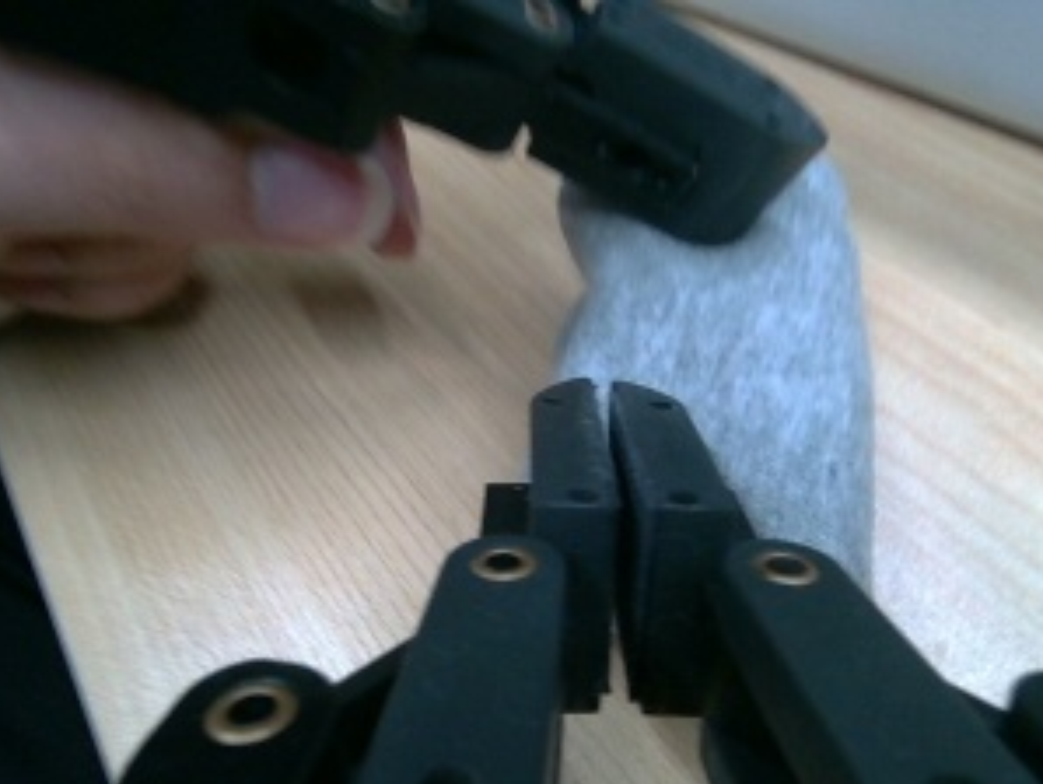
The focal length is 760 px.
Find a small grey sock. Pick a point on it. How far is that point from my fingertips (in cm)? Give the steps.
Where the fingertips would meet: pixel (598, 464), depth ≈ 11.2 cm
Small grey sock: pixel (722, 323), depth ≈ 9.9 cm
Ahead = object depth - fingertip depth = 9.9 - 11.2 = -1.3 cm
Right of the fingertips ≈ 1.5 cm
Down from the fingertips ≈ -1.9 cm
Total distance = sqrt(ahead^2 + right^2 + down^2) = sqrt((-1.3)^2 + 1.5^2 + (-1.9)^2) = 2.7 cm
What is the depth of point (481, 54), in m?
0.095
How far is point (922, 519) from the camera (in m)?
0.119
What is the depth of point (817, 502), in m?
0.089
